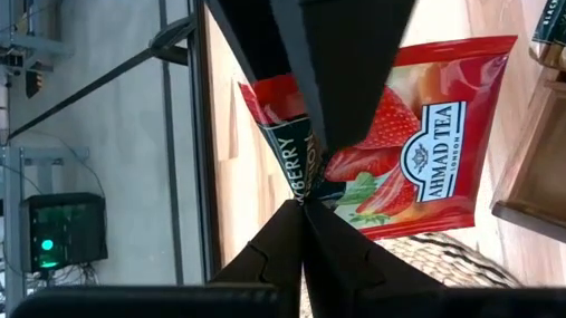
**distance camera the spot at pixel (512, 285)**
Roughly 26.3 centimeters.

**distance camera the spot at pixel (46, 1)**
Roughly 332.4 centimeters.

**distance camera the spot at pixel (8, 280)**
Roughly 257.2 centimeters.

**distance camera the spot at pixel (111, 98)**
Roughly 265.2 centimeters.

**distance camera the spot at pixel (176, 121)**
Roughly 207.7 centimeters.

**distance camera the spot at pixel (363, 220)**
Roughly 11.1 centimeters.

